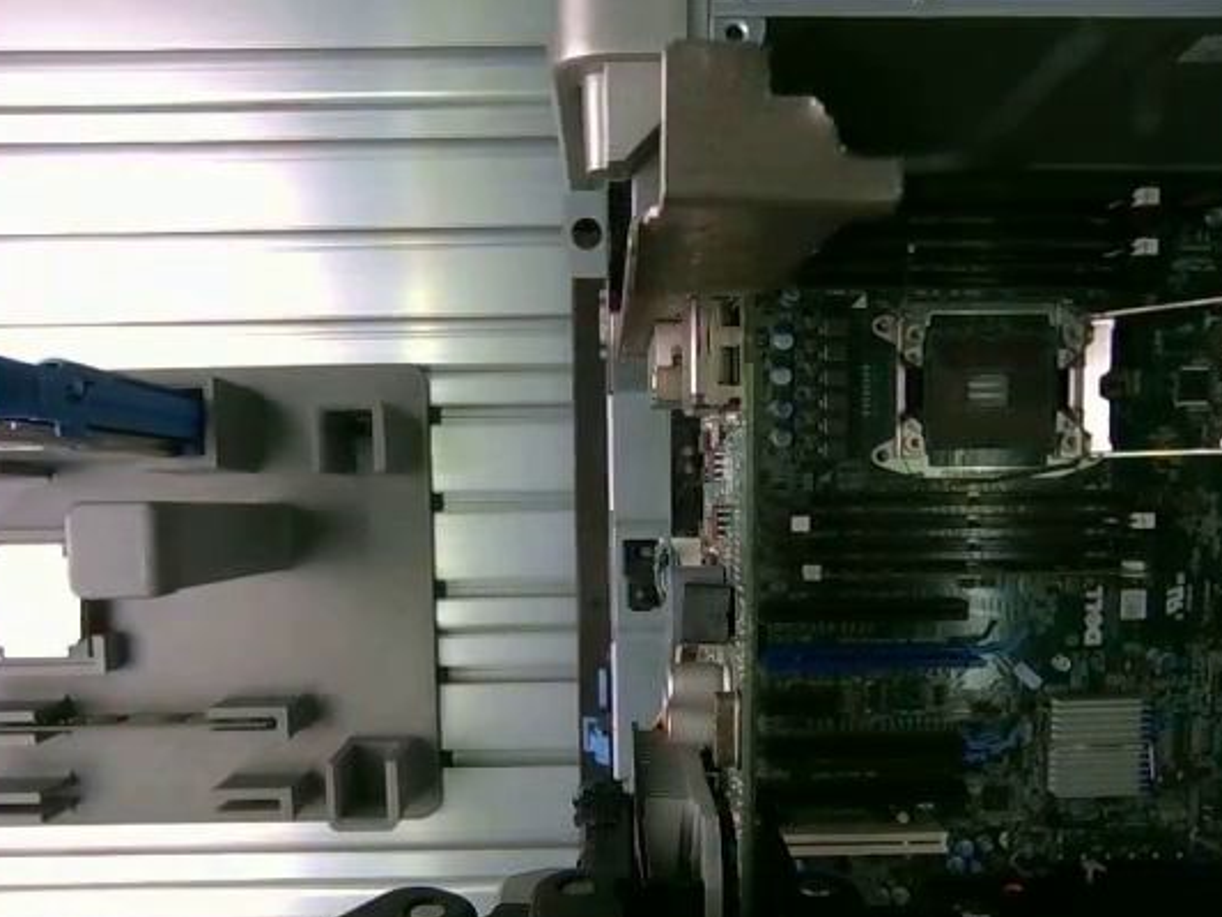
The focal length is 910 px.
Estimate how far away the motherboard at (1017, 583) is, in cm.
40.8
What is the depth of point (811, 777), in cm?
40.5
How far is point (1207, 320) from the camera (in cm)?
39.3
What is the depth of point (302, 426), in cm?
40.7
